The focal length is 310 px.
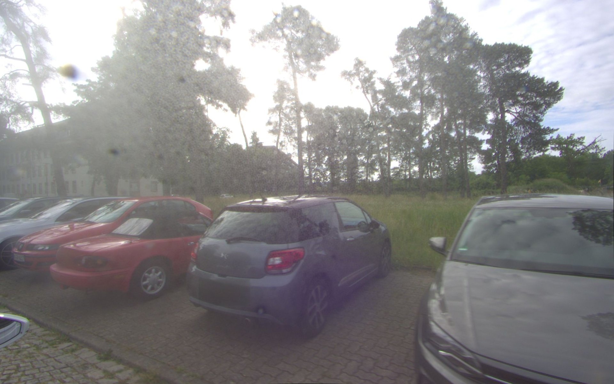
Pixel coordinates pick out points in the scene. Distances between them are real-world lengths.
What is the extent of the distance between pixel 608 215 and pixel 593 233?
0.54 m

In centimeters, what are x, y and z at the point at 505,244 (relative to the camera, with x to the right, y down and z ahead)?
(209, 47, 332)

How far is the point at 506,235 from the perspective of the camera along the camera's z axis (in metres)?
3.49

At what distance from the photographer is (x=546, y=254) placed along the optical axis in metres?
3.89

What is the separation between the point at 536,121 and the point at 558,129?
260 cm

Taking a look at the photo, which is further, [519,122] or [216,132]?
[519,122]

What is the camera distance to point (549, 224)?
2.72m

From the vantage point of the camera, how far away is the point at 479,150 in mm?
46302

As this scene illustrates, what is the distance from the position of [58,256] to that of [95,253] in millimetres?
864

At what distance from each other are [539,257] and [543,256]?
0.04 metres

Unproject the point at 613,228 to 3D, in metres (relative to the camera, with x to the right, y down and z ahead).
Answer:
(3.35, 0.32, 3.44)

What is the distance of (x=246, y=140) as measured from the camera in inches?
1746

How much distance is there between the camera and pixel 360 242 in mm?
4369

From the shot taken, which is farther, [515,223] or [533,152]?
[533,152]

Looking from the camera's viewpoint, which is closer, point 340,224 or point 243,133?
point 340,224

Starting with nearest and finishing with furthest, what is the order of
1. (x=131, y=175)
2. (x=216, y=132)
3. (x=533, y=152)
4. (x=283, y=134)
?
1. (x=131, y=175)
2. (x=216, y=132)
3. (x=533, y=152)
4. (x=283, y=134)

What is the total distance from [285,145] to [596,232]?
58.3m

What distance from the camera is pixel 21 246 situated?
18.8 ft

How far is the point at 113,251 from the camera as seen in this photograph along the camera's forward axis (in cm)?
428

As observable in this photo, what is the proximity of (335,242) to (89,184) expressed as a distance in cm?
6628

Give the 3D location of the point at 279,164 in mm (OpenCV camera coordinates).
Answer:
(-5194, -6054, 59373)

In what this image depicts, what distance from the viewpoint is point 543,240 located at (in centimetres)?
395

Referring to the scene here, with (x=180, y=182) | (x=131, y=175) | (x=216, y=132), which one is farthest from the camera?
(x=180, y=182)
